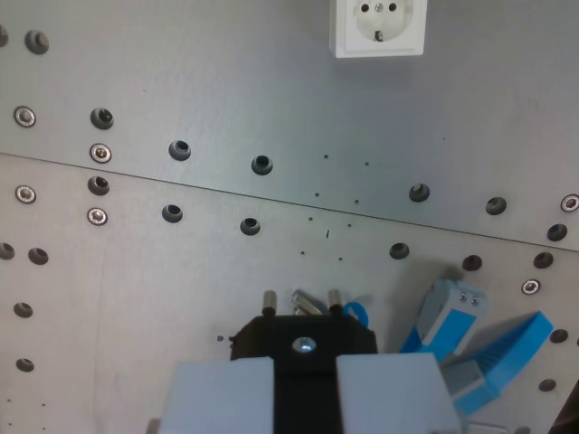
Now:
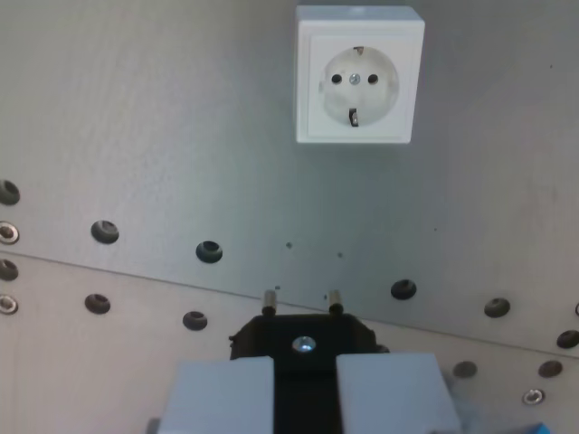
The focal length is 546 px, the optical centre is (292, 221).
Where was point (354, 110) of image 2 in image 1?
[378, 31]
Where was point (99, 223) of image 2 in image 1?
[175, 143]
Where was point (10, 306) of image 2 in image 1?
[101, 217]
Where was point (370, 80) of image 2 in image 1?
[390, 8]
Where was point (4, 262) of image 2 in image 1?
[97, 179]
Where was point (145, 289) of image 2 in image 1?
[210, 200]
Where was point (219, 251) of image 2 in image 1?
[270, 165]
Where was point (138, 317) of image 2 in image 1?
[204, 225]
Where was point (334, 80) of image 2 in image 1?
[363, 9]
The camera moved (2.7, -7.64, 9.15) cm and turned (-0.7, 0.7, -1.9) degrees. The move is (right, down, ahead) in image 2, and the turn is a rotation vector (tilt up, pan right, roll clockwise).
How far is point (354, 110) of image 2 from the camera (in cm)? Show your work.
Same point in image 1: (378, 31)
Lens distortion: small
Without the rotation = (378, 31) rotated by (0.7, -0.7, 1.9) degrees = (378, 27)
Parallax in y = 27 − 110 = -83 px
Pixels from centre = 27 − 221 = -194 px
Depth = (focal length × move down − pixels from centre × move ahead) ÷ parallax = (546 × (-7.64) − (-194) × 9.15) ÷ (-83) = (-4171.44 − (-1775.1)) ÷ (-83) = -2396.34 ÷ (-83) = 28.9 cm
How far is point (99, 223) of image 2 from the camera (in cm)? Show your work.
Same point in image 1: (175, 143)
Lens distortion: small
Without the rotation = (175, 143) rotated by (0.7, -0.7, 1.9) degrees = (171, 132)
Parallax in y = 132 − 223 = -91 px
Pixels from centre = 132 − 221 = -89 px
Depth = (focal length × move down − pixels from centre × move ahead) ÷ parallax = (546 × (-7.64) − (-89) × 9.15) ÷ (-91) = (-4171.44 − (-814.35)) ÷ (-91) = -3357.09 ÷ (-91) = 36.9 cm
